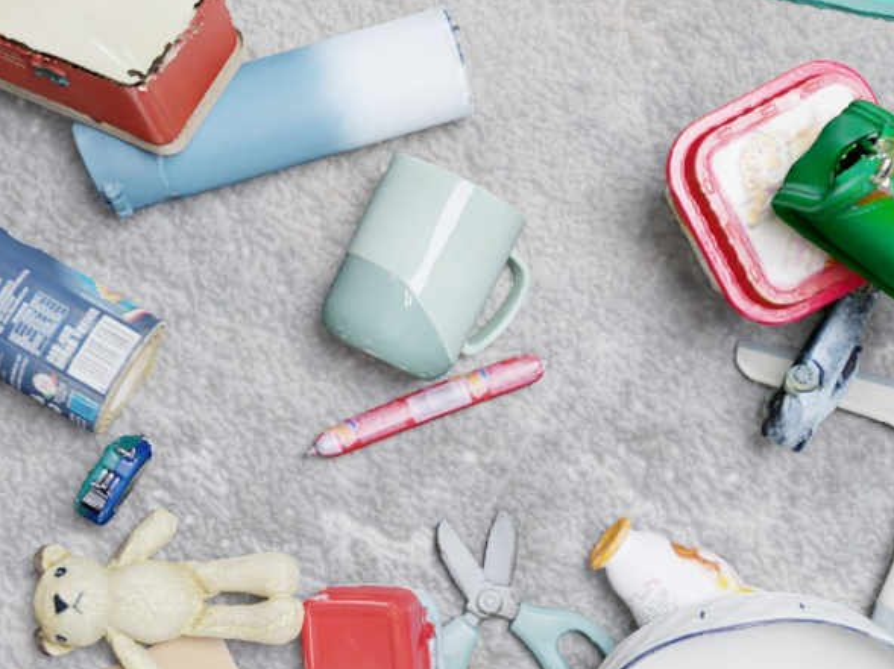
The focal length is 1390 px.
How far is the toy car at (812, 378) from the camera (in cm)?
78.8
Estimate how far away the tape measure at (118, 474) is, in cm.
78.8
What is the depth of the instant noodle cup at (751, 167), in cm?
76.1
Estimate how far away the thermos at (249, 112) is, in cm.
78.0
